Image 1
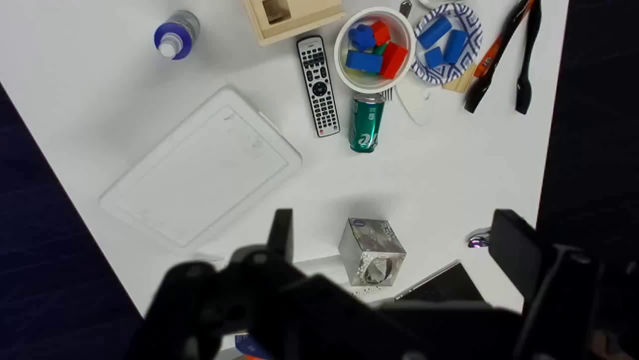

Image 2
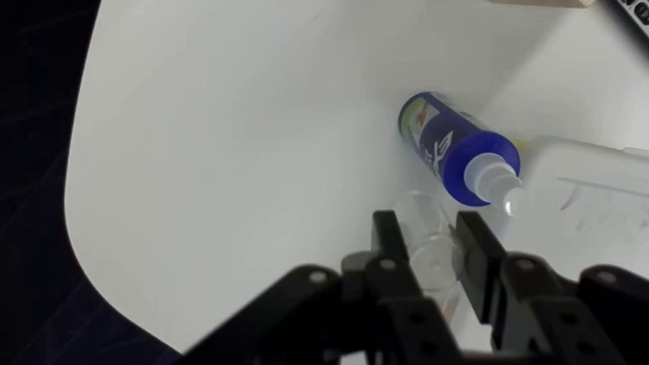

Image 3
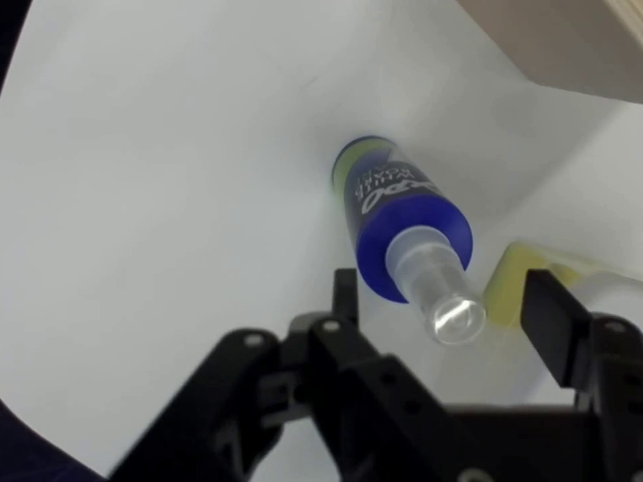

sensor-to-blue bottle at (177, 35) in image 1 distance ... 511 mm
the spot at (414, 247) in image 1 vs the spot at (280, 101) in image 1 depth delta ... 295 mm
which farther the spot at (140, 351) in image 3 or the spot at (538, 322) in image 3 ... The spot at (140, 351) in image 3
